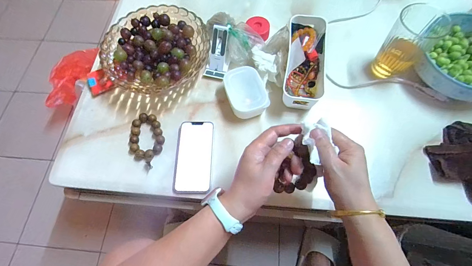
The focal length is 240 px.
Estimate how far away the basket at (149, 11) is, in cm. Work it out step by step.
Edges: (98, 51), (208, 51)
Actual size across the line of sight: about 25.3 cm
Apparent size = 208 - 98 = 110 px
Distance from the camera = focal length * actual size / apparent size = 240 * 25.3 / 110 = 55.2 cm
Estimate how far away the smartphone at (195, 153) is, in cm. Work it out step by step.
Edges: (195, 121), (191, 193)
Actual size across the line of sight: about 14.4 cm
Apparent size = sqrt((195 - 191)^2 + (193 - 121)^2) = 72 px
Distance from the camera = focal length * actual size / apparent size = 240 * 14.4 / 72 = 48.0 cm
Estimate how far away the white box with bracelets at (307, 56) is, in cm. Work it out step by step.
Edges: (306, 15), (302, 109)
Actual size across the line of sight: about 20.8 cm
Apparent size = sqrt((306 - 302)^2 + (109 - 15)^2) = 94 px
Distance from the camera = focal length * actual size / apparent size = 240 * 20.8 / 94 = 53.1 cm
